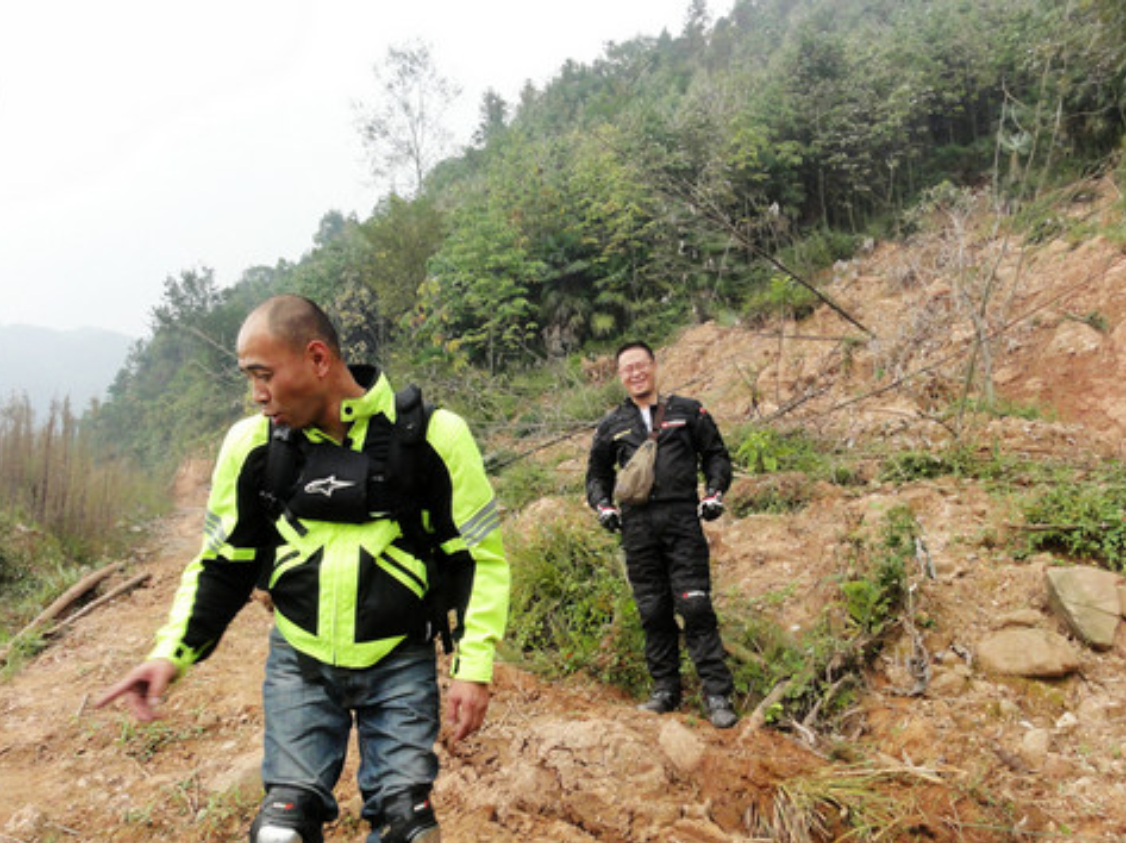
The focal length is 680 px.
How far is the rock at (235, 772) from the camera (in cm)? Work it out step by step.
Edges: (206, 787), (262, 761)
Physical size ≈ 27.5 cm
Size in pixels = √((262 − 206)² + (787 − 761)²) = 62 px
Distance from the camera = focal length × physical size ÷ size in pixels = 680 × 27.5 ÷ 62 = 301.6 cm
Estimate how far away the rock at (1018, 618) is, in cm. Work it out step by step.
Edges: (993, 620), (1045, 617)
Physical size ≈ 30.6 cm
Size in pixels = √((1045 − 993)² + (620 − 617)²) = 52 px
Distance from the camera = focal length × physical size ÷ size in pixels = 680 × 30.6 ÷ 52 = 400.2 cm
